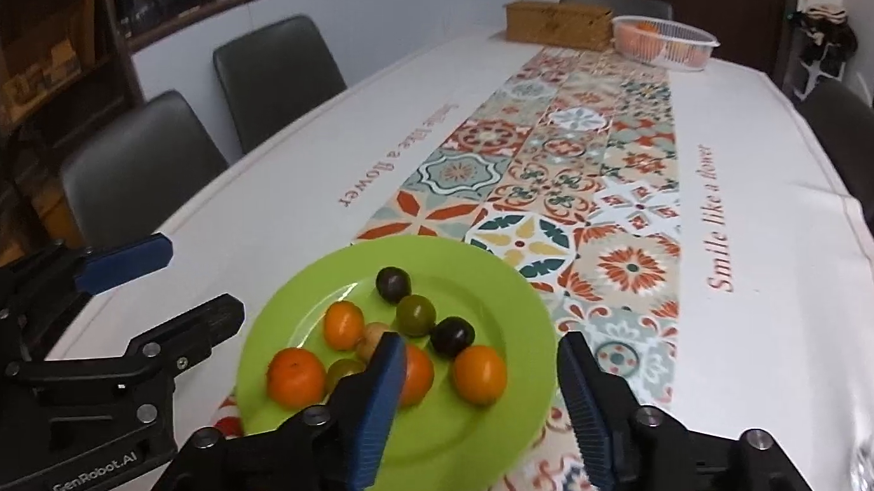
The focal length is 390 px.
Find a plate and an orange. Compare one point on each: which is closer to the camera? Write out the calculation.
Plate: pixel (513, 306), depth: about 26.2 cm
Orange: pixel (479, 375), depth: about 21.1 cm
Depths: 21.1 < 26.2
Closer to the camera: orange
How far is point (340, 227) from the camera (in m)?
0.37
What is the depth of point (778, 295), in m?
0.27
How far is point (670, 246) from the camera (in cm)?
32.2
